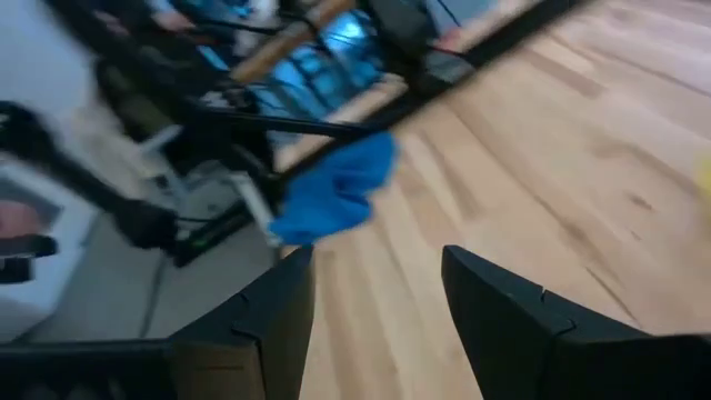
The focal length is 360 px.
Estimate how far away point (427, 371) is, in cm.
38.0
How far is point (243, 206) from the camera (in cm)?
77.3
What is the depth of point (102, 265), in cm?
310.3
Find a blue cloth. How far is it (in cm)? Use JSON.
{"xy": [327, 206], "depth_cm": 61.9}
